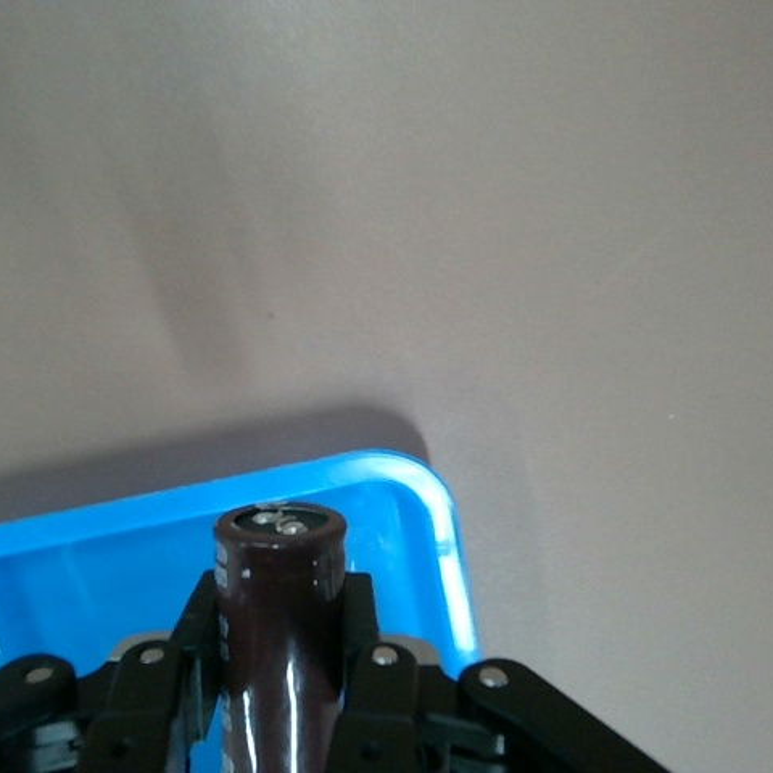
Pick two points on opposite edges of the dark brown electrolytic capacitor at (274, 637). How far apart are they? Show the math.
True span ≈ 2.6 cm
Endpoints: (221, 637), (342, 637)
Span in pixels = 342 - 221 = 121 px
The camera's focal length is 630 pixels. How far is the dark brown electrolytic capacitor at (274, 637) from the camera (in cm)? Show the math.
Distance from the camera = focal length × true span / span in pixels = 630 × 2.6 / 121 = 13.5 cm
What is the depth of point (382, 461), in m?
0.263
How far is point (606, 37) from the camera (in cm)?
25.2
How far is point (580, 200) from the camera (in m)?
0.269
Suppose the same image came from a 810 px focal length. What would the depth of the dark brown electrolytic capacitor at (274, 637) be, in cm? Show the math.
Distance from the camera = focal length × true span / span in pixels = 810 × 2.6 / 121 = 17.4 cm
